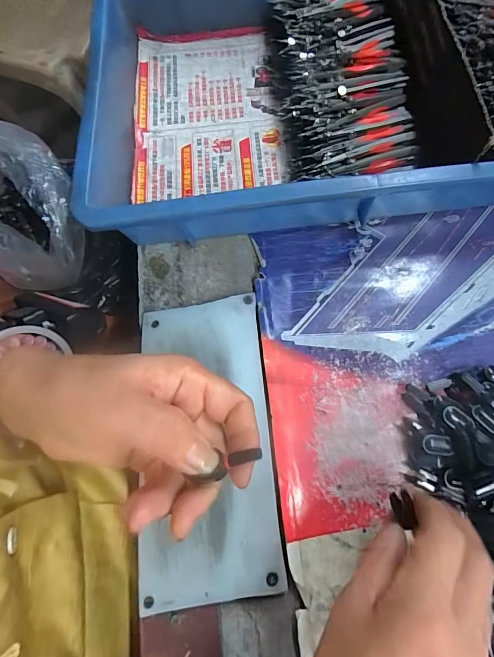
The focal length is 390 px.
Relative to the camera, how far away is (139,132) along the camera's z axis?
0.366 meters

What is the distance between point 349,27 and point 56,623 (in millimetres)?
492

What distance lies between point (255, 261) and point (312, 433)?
0.482ft

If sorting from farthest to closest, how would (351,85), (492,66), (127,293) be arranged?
(127,293)
(351,85)
(492,66)

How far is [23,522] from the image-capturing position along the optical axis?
0.266 meters

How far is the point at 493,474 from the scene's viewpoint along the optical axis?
0.257 meters

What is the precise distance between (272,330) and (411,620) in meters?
0.190

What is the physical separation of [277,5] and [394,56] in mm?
129

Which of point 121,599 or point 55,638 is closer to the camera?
point 55,638

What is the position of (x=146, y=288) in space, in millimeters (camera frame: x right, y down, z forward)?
(-84, -39, 345)

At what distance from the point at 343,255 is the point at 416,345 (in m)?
0.096

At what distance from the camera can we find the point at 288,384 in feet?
1.021

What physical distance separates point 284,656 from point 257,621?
24 mm

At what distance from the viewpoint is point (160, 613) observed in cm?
29.2

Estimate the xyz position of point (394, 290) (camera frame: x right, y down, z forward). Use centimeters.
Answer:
(12.7, -3.5, 31.7)

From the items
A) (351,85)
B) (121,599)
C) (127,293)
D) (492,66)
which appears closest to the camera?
(492,66)

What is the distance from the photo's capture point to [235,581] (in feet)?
0.950

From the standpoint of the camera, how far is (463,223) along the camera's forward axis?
32.0 centimetres

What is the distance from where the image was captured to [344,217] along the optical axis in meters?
0.322

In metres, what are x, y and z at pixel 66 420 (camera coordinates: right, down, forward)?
(-0.086, 0.041, 0.213)

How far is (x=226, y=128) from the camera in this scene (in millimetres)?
365

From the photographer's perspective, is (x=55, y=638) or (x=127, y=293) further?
(x=127, y=293)

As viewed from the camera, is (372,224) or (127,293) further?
(127,293)
